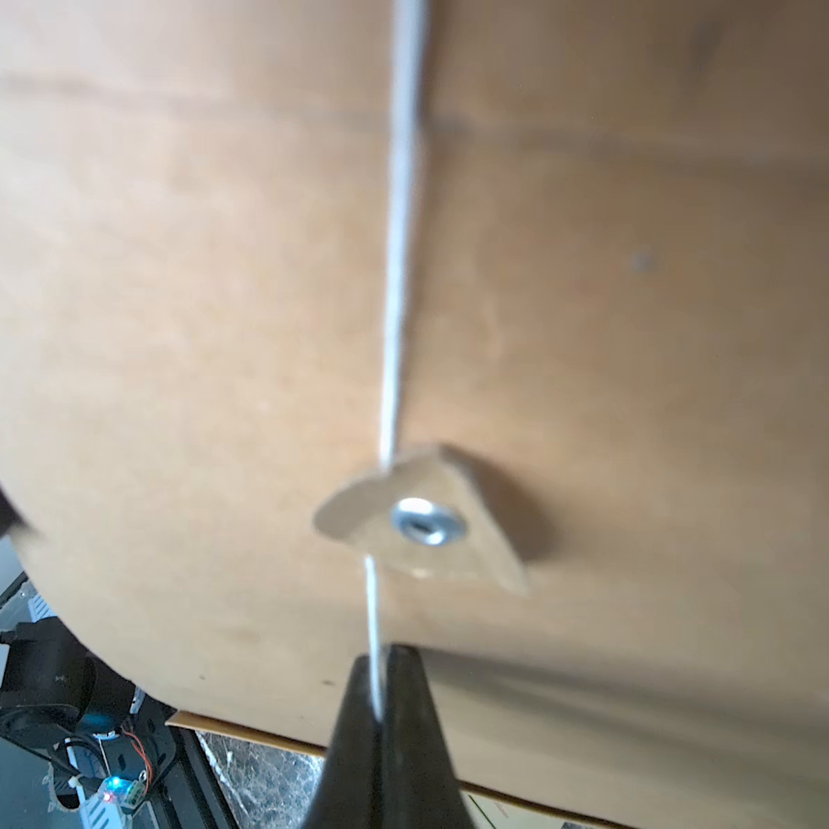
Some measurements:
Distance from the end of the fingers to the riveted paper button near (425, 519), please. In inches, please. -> About 2.1 inches.
